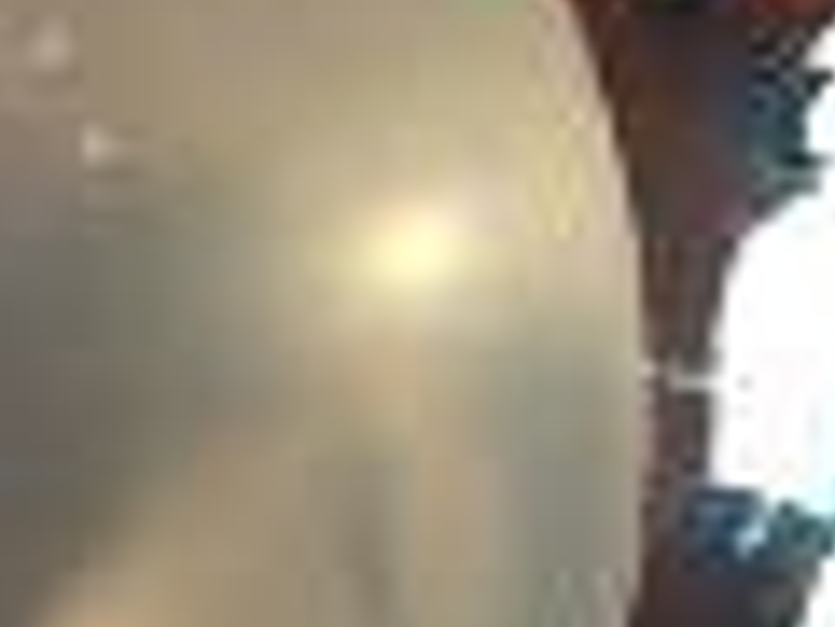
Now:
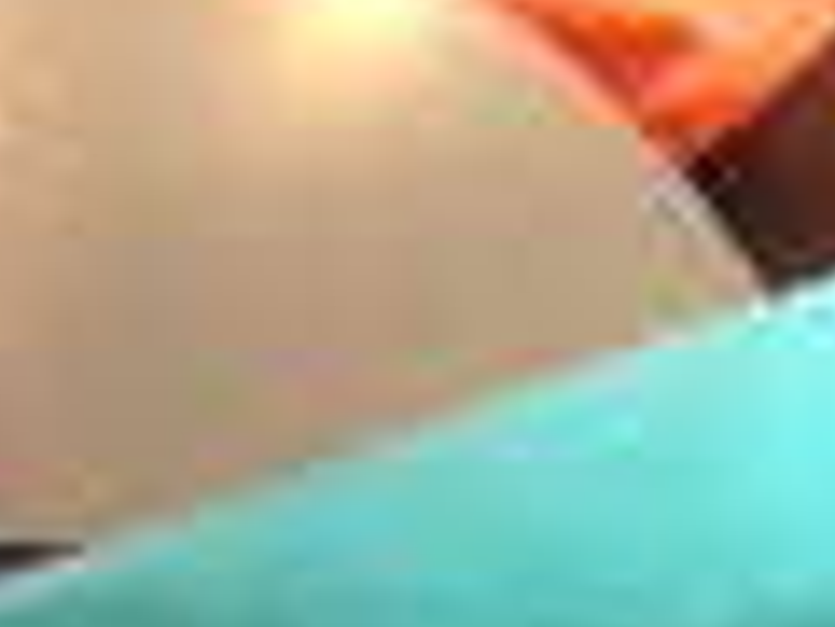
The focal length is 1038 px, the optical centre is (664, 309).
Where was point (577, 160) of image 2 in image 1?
out of view
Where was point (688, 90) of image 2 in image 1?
out of view
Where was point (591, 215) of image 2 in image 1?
out of view
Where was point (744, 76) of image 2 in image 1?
out of view
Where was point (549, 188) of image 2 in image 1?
out of view
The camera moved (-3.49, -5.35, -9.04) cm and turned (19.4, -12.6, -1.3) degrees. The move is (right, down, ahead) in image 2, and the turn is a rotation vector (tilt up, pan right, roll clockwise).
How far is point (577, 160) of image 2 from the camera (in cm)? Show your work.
In image 1: out of view, so can't triangulate
Depth by eye ≈ 72.8 cm
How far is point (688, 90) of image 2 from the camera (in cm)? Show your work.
In image 1: out of view, so can't triangulate
Depth by eye ≈ 147.1 cm
